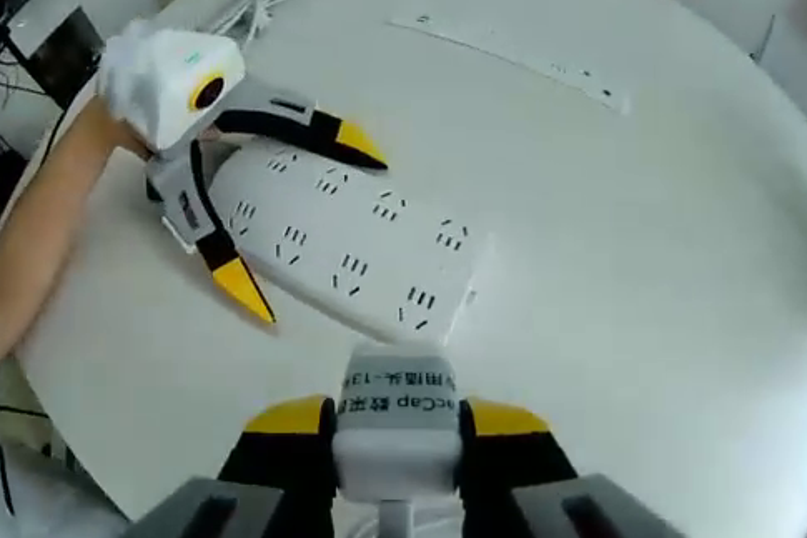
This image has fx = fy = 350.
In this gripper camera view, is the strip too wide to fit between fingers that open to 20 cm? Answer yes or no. No
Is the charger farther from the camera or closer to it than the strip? Closer
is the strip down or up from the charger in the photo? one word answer Up
